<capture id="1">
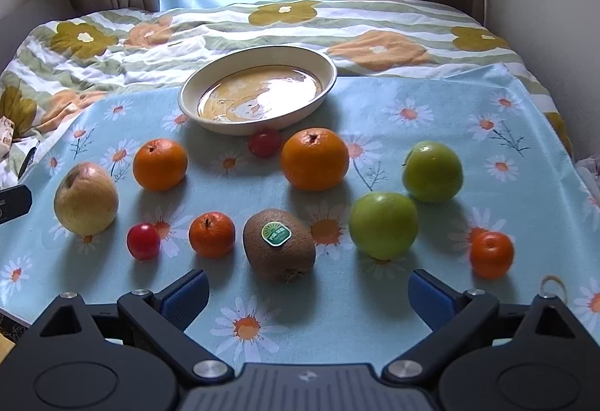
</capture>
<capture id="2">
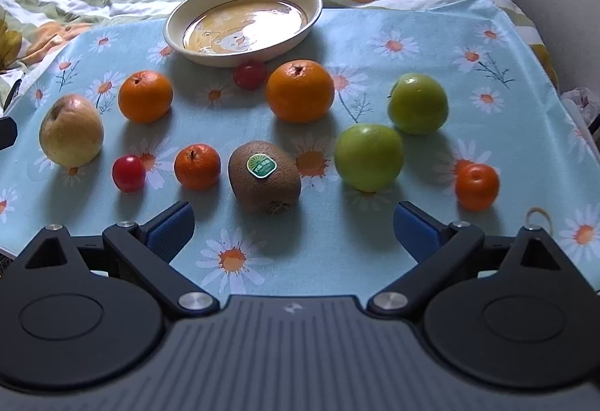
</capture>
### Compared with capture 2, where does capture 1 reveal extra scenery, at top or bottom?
top

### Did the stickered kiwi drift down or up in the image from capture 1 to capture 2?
up

